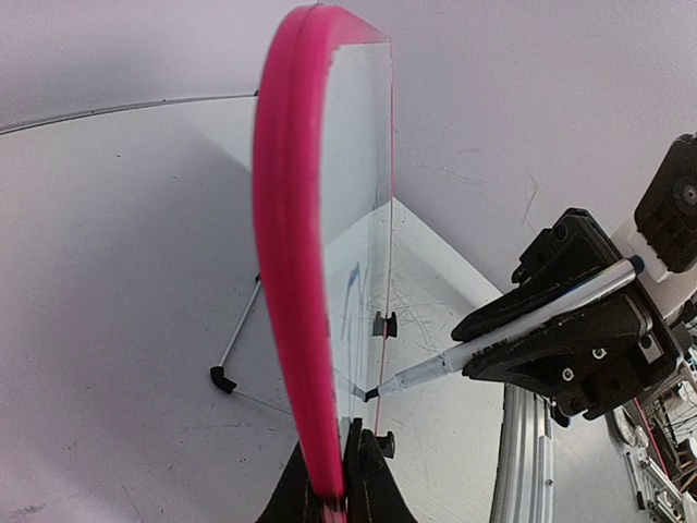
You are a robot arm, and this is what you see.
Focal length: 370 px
The Euclidean distance from the gripper fingertips to the marker near (x=430, y=366) is 2 inches.
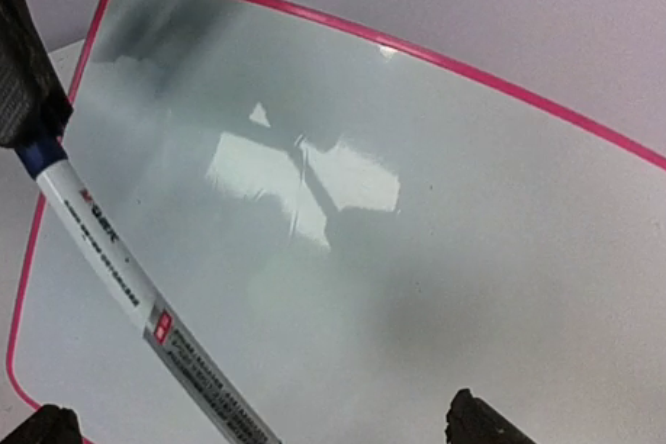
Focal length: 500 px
The Euclidean distance from the gripper fingertips to the whiteboard near (x=459, y=241) is 6 inches.
